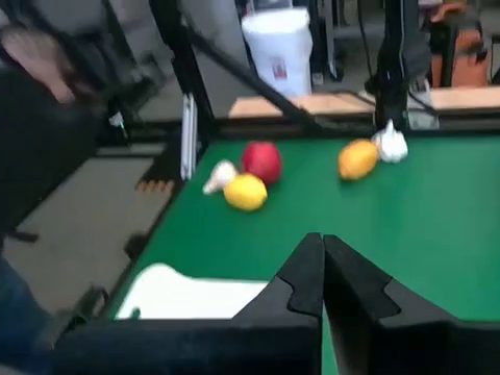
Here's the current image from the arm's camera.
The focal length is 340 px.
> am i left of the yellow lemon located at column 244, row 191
no
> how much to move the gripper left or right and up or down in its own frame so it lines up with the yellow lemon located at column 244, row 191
left: 85 mm / down: 125 mm
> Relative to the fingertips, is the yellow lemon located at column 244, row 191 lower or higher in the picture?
higher
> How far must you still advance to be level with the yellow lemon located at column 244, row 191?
about 377 mm
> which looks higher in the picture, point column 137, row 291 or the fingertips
the fingertips
